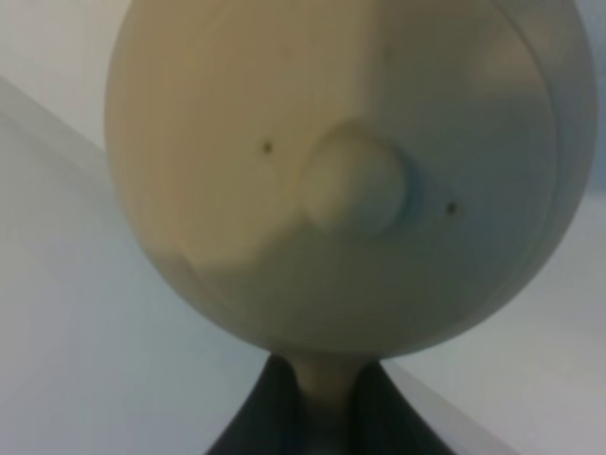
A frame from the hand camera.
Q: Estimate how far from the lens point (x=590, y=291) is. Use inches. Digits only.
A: 9.2
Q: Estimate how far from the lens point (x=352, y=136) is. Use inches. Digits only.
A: 3.4
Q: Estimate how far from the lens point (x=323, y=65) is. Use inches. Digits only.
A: 3.3
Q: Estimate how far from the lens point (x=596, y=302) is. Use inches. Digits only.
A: 9.3
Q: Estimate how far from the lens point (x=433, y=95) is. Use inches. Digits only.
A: 3.4
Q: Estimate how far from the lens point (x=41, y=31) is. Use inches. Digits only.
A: 13.5
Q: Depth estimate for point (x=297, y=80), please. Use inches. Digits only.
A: 3.4
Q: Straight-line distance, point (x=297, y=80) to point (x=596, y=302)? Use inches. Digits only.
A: 7.9
